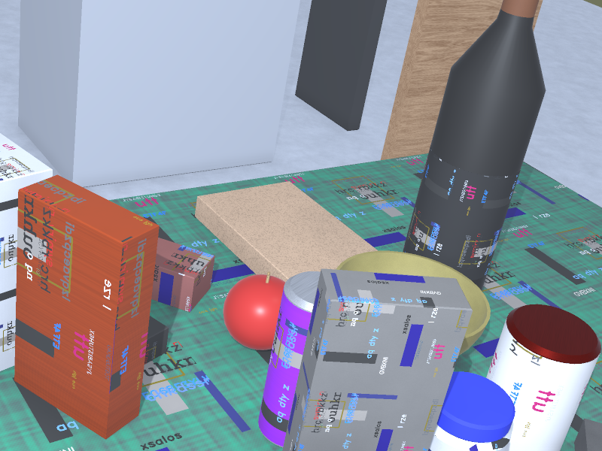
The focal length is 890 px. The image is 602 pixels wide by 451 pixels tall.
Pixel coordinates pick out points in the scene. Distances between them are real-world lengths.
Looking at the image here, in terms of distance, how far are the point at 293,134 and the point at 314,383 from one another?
240.9 centimetres

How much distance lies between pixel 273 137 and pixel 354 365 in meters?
2.143

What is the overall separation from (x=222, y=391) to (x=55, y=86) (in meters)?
1.775

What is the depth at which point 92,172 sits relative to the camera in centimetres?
235.3

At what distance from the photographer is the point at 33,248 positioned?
24.65 inches

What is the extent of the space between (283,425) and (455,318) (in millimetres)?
191

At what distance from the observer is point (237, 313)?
0.752 meters

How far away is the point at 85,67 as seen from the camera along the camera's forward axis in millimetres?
2191

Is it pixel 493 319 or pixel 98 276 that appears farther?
pixel 493 319

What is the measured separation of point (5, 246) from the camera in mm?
648

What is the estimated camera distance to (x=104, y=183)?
94.07 inches

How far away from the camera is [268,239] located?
903 mm

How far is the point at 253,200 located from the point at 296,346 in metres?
0.362

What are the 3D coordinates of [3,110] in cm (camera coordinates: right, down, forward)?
(-90.4, -35.1, 270.3)

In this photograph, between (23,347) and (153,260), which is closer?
(153,260)

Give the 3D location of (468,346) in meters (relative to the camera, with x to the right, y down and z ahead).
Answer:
(0.145, 0.105, 0.771)

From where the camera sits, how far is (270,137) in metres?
2.650

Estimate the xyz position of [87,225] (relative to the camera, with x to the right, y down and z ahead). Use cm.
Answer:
(-14.1, 0.0, 58.8)

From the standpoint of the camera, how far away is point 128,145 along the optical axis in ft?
7.791

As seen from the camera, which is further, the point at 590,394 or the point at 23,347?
the point at 590,394

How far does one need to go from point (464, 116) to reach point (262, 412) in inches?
12.60

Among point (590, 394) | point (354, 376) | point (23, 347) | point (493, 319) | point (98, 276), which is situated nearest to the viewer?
point (354, 376)

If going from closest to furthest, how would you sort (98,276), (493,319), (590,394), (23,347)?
(98,276) → (23,347) → (590,394) → (493,319)
